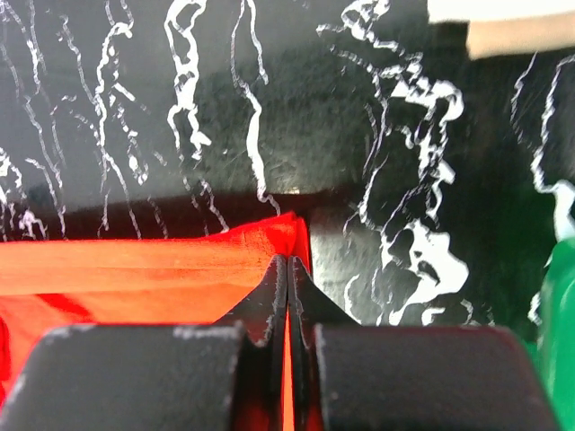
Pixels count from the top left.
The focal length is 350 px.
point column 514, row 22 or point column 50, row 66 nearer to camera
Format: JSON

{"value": "point column 514, row 22"}

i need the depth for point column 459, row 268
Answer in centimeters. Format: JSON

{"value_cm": 16.9}

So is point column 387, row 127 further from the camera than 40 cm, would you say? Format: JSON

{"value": false}

